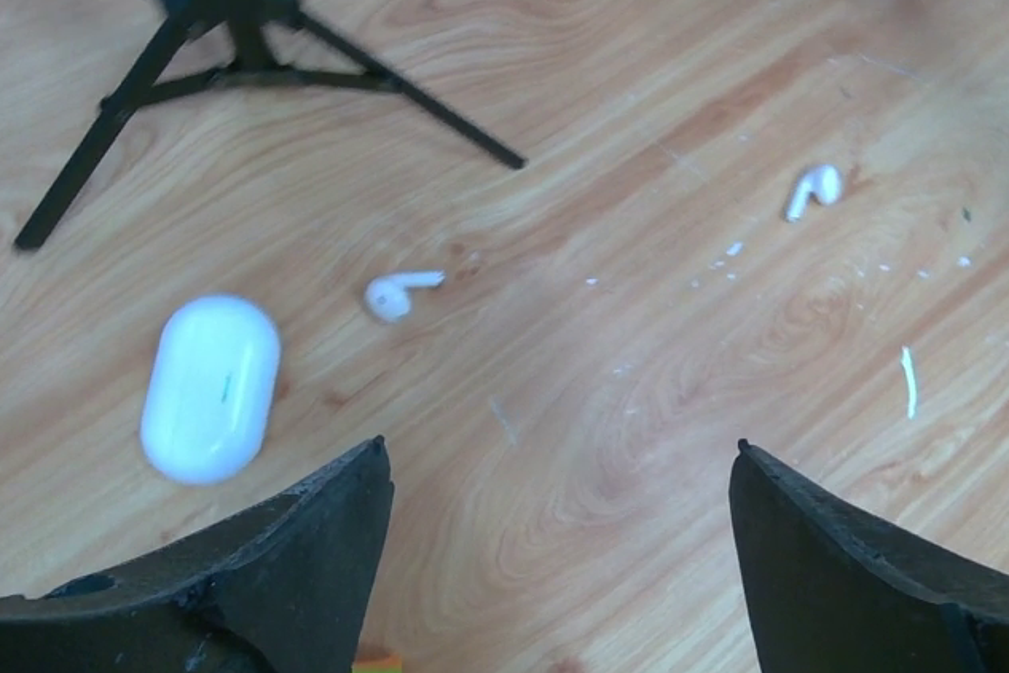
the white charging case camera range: 237 mm.
